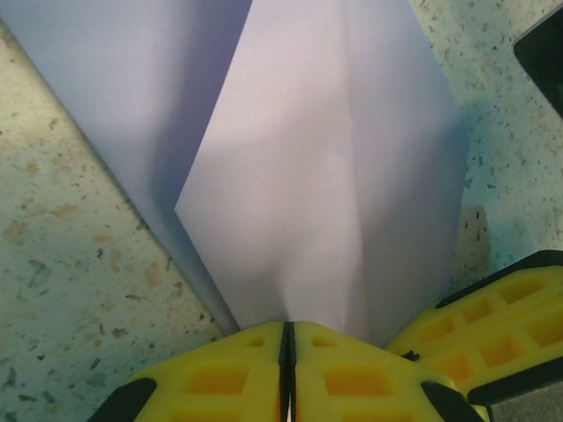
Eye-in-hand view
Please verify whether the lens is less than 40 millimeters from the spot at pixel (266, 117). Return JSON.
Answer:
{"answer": false}
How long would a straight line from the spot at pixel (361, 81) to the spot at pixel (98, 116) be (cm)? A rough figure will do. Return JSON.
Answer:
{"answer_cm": 7}
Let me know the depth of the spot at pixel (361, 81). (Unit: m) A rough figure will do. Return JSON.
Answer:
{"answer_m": 0.10}
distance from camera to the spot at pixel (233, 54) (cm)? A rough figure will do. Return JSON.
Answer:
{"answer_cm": 8}
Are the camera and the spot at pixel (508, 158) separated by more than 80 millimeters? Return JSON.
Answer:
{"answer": true}
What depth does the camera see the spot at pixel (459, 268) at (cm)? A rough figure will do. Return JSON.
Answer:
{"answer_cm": 12}
